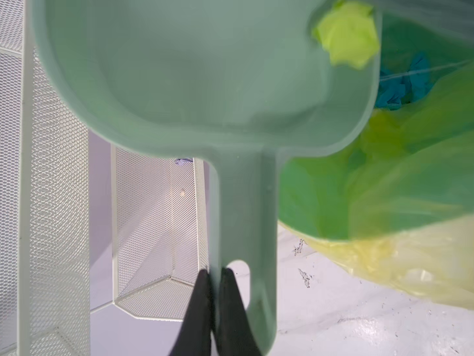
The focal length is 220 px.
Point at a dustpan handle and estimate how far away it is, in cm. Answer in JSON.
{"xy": [243, 179], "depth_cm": 8.5}
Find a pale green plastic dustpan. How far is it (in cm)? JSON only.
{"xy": [184, 60], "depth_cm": 8.4}
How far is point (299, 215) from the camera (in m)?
0.123
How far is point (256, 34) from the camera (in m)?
0.093
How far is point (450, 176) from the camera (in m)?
0.084
